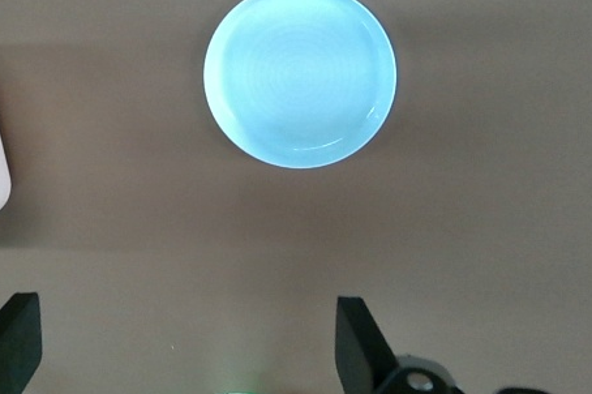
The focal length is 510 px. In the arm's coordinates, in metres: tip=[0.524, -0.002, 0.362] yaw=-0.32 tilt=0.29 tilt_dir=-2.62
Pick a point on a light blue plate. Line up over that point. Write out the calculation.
Light blue plate: pixel (299, 76)
Where the gripper would land: (282, 69)
Gap right in the image: about 0.017 m
Gap up in the image: about -0.006 m
Image right, in the arm's axes = (cos(yaw), sin(yaw)) = (cos(-0.32), sin(-0.32)) = (0.949, -0.315)
Image up, in the arm's axes = (-sin(yaw), cos(yaw)) = (0.315, 0.949)
Move = gap right * image right + gap up * image up = 0.017 * (0.949, -0.315) + (-0.006) * (0.315, 0.949) = (0.014, -0.011) m
Goal = tip + move = (0.524, -0.002) + (0.014, -0.011) = (0.538, -0.013) m
Length of the move = sqrt(0.014^2 + (-0.011)^2) = 0.018 m
Lined up before moving (within 0.02 m)? 0.018 < 0.02, so yes
